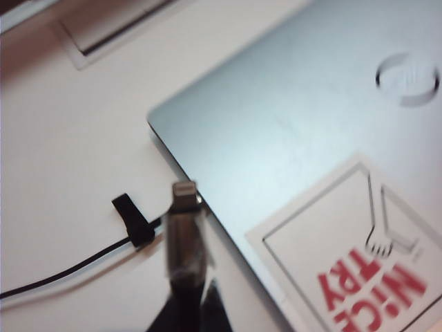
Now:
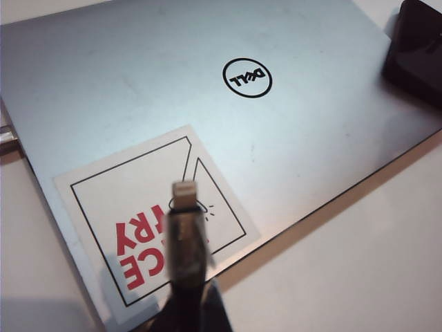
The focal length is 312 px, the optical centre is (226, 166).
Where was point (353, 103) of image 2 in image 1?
out of view
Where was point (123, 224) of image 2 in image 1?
[324, 275]
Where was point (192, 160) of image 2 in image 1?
[376, 189]
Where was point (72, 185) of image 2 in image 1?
[264, 239]
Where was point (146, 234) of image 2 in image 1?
[351, 285]
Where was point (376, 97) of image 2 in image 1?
out of view
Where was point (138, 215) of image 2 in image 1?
[337, 262]
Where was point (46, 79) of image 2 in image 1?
[210, 140]
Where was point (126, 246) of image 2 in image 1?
[334, 300]
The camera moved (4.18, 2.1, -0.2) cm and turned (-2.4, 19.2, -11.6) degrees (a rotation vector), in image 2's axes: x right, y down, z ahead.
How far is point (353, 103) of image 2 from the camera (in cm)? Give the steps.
In image 1: out of view, so can't triangulate
Estimated depth ≈ 25.8 cm
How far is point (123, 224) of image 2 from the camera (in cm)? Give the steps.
In image 1: (324, 275)
Lens distortion: small
Without the rotation = (324, 275) rotated by (2.4, -19.2, 11.6) degrees = (195, 263)
Parallax in x = 195 - 123 = 72 px
Pixels from centre = 195 - 226 = -31 px
Depth = (focal length · move right - pixels from centre · move ahead) / parallax = (312 · 4.18 - (-31) · (-0.2)) / 72 = (1304.16 - 6.2) / 72 = 1297.96 / 72 = 18.0 cm
